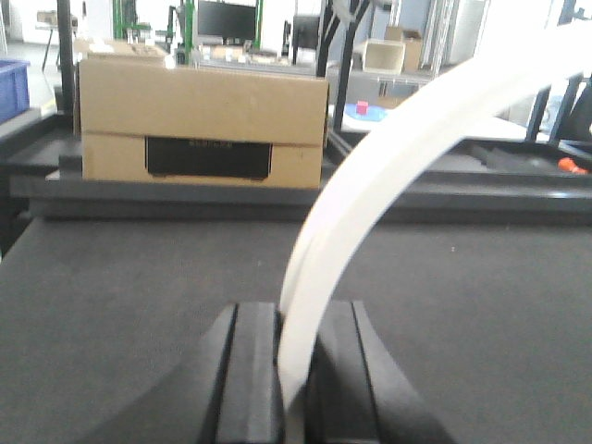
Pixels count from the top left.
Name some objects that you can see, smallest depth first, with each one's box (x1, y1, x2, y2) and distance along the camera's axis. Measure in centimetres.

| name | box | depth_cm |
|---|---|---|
| brown cardboard box | [80, 59, 328, 188] | 83.0 |
| orange object | [558, 157, 588, 174] | 193.1 |

